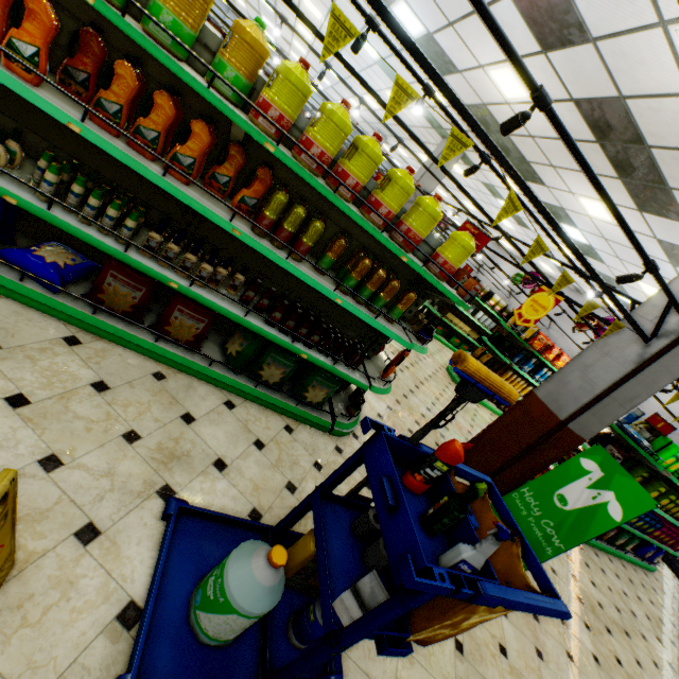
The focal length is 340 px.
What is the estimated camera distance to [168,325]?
2.79 meters

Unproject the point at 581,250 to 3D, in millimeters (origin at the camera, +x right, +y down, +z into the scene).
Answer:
(7604, -2779, 10648)

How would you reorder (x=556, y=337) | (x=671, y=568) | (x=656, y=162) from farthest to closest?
(x=556, y=337), (x=671, y=568), (x=656, y=162)

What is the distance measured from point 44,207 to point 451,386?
813cm

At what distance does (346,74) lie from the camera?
14.0m

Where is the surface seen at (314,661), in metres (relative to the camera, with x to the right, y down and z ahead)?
(-0.11, 1.39, 1.47)

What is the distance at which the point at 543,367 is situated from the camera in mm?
8836

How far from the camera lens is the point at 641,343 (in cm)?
414

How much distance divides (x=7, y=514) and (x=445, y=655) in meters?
2.97

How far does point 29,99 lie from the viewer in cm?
182

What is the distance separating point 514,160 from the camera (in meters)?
8.68

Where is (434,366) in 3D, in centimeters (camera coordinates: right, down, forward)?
(248, 71, 888)

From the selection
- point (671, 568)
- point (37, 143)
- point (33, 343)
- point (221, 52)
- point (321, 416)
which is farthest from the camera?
point (671, 568)

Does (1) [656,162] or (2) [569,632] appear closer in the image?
(2) [569,632]

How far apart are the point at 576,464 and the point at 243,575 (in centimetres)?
450

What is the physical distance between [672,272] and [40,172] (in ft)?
34.7

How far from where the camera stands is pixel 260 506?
2459 mm

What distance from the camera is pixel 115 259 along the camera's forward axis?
250cm

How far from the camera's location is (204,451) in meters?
2.49

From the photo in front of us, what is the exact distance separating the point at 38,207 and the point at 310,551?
2.65 metres

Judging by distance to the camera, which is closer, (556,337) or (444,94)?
(444,94)

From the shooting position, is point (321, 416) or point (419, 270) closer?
point (419, 270)

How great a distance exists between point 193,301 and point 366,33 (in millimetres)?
3357
